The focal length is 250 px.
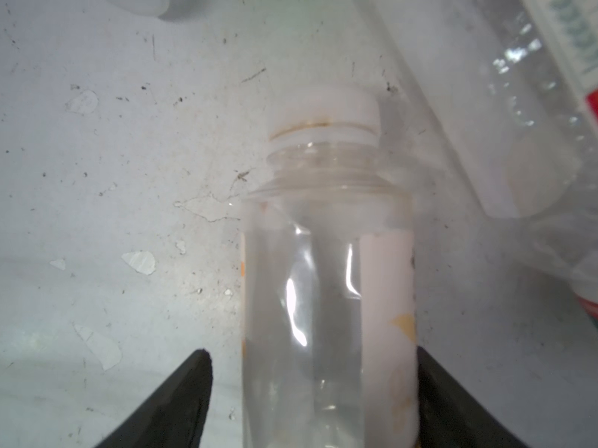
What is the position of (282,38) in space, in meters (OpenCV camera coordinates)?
(-0.008, -0.085, 0.121)

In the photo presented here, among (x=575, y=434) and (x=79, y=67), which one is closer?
(x=575, y=434)

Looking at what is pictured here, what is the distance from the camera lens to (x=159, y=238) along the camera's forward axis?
0.129 metres

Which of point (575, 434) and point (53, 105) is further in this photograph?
point (53, 105)

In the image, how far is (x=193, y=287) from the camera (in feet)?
0.417

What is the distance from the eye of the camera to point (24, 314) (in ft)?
0.452

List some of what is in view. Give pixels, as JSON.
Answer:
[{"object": "clear white-capped bottle", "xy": [323, 290]}]

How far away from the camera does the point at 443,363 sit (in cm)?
11.4

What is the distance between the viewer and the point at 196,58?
12.6 centimetres

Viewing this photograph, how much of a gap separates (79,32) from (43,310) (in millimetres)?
139

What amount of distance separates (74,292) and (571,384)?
238mm

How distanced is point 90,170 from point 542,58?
182 mm

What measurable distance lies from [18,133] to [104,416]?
0.481 ft

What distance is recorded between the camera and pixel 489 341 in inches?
4.38

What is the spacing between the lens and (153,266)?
129mm

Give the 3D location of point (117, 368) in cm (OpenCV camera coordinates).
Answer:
(-9.2, 6.8, 13.2)

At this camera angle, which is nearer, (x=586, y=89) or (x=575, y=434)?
(x=586, y=89)

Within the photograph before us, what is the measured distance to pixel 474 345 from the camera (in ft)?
0.367
